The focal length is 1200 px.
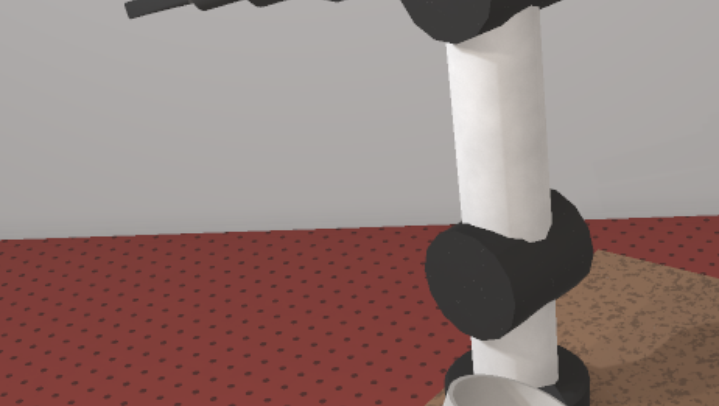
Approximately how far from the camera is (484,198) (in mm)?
909

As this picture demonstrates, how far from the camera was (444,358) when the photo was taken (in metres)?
2.549

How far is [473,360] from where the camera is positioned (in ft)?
3.278

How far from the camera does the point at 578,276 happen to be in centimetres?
96.4

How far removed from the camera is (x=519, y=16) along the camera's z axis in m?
0.850

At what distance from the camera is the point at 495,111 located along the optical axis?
2.872ft

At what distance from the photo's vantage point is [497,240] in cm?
91.3
